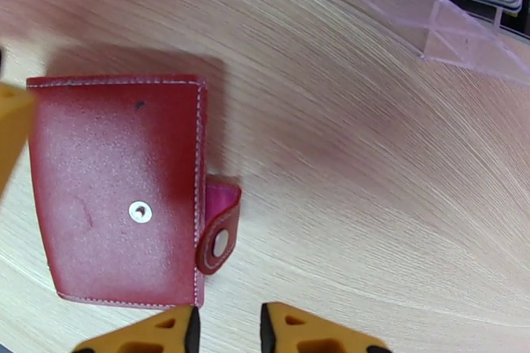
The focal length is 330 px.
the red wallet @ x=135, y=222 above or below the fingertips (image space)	Above.
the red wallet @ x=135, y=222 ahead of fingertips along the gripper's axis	4 centimetres.
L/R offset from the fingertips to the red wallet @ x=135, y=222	Left by 4 centimetres.
